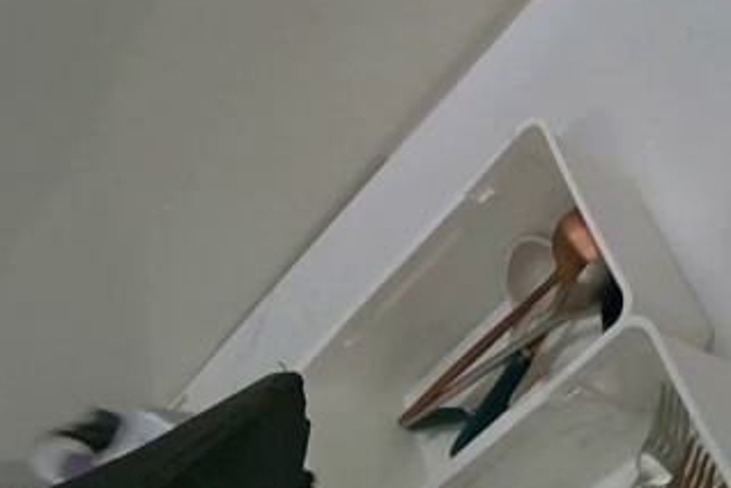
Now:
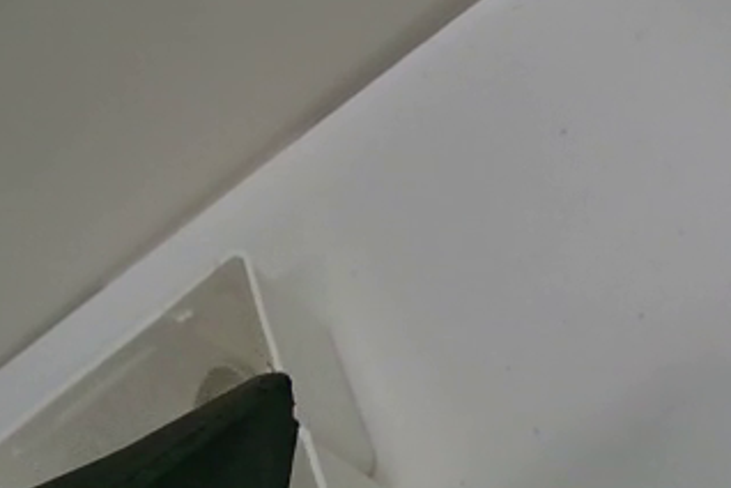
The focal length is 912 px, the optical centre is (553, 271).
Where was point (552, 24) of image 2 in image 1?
out of view
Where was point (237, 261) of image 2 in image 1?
[535, 130]
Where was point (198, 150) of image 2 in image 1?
[461, 2]
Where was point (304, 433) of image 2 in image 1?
[648, 326]
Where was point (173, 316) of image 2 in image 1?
[475, 197]
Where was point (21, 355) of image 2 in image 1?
[327, 234]
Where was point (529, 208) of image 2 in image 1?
out of view
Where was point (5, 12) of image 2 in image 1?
out of view
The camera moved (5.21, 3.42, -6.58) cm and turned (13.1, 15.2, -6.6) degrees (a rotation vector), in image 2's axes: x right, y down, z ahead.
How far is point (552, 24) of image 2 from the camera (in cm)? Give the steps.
In image 1: out of view, so can't triangulate
Depth by eye ≈ 65.1 cm
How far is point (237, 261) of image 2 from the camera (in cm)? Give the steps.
In image 1: (535, 130)
Lens distortion: small
Corrected for the turn = (535, 130) rotated by (-13.1, -15.2, 6.6) degrees = (292, 324)
Disparity in y = 324 - 261 = 63 px
Pixels from centre = 324 - 271 = 53 px
Depth = (focal length · move down - pixels from centre · move ahead) / disparity = (912 · 3.42 - 53 · (-6.58)) / 63 = (3119.04 - (-348.74)) / 63 = 3467.78 / 63 = 55.0 cm
